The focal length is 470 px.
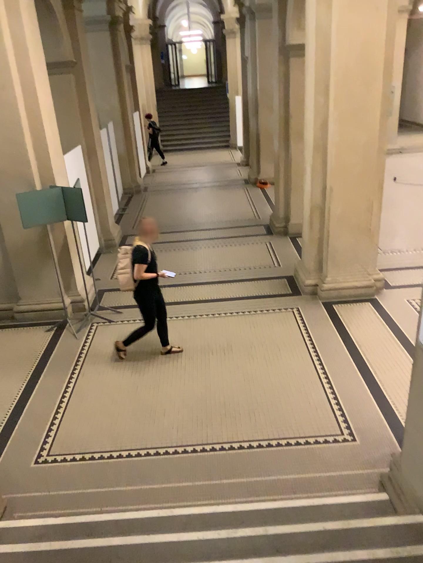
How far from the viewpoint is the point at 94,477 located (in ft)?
12.4

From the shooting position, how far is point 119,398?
4.66m

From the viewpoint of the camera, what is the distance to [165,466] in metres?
3.84

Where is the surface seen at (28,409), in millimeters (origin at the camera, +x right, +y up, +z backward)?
(-1779, -1310, -4582)

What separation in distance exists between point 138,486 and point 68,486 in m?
0.57

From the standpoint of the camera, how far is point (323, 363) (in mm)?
4980

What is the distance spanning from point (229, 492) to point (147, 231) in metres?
2.59

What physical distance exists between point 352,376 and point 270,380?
0.83 meters

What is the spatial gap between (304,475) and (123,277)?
2513 mm

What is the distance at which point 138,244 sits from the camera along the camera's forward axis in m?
4.77

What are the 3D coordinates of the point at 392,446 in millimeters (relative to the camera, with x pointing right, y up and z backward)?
(1497, -1413, -3861)

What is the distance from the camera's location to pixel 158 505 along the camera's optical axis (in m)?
3.35

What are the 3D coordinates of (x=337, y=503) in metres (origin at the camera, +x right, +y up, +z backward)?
(0.87, -1.57, -3.22)

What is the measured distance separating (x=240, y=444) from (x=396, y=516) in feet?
4.57

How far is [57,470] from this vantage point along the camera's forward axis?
3846 millimetres

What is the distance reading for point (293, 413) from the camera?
4312 millimetres

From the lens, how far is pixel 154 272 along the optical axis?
482 centimetres
